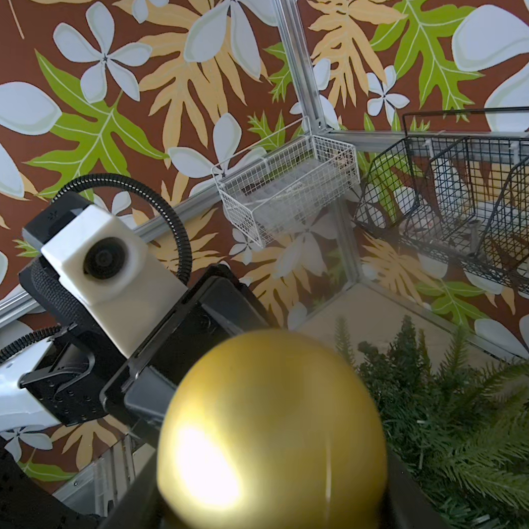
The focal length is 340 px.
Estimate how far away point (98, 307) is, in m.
0.16
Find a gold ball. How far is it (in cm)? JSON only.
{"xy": [271, 440], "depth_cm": 6.9}
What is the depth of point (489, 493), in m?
0.24
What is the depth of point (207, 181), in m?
0.73
